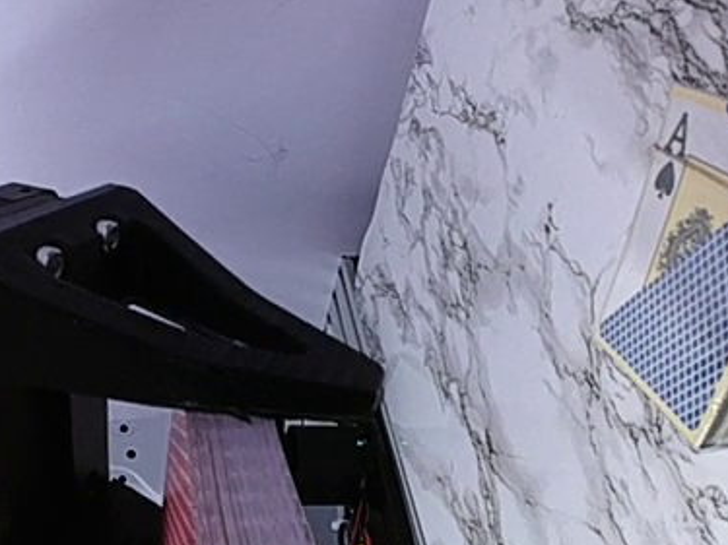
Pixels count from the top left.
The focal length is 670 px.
[request] Camera-to-pixel [231, 181] range?
[reply] roughly 58.0 cm
[request] How much distance separates the camera from pixel [266, 379]?
[reply] roughly 10.8 cm
[request] 10 cm — is pixel [530, 412] closer than that to the camera? Yes or no?
[reply] no
[request] Measure the straight-line distance from pixel [266, 379] to pixel [686, 222].
[reply] roughly 13.4 cm
[request] Give me the range from the camera to pixel [659, 353].
[reply] roughly 18.6 cm
